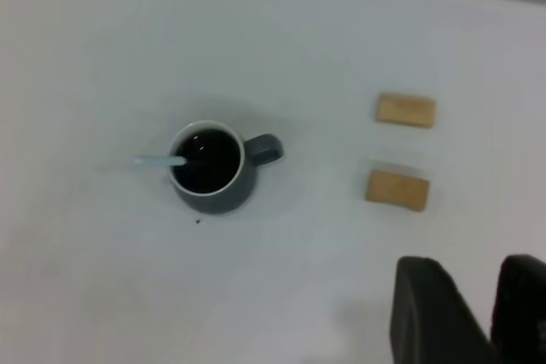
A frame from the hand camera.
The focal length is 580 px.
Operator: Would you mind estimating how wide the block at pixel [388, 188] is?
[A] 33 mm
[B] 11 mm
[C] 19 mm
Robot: [A]
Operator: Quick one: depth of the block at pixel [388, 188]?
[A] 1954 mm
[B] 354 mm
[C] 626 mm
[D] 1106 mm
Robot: [C]
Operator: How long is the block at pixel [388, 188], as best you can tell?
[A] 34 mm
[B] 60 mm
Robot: [B]
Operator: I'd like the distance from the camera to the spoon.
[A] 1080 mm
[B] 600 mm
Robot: [B]
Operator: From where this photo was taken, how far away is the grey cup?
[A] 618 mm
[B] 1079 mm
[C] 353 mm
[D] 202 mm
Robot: [A]
